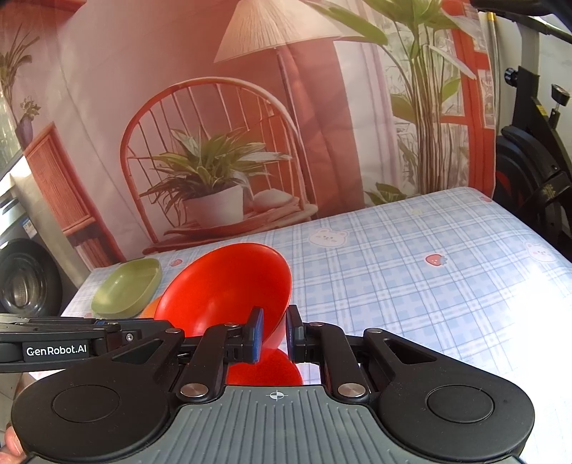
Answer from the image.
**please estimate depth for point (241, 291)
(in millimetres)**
211 mm.

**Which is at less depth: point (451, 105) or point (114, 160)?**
Point (451, 105).

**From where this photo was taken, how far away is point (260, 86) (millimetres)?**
452 mm.

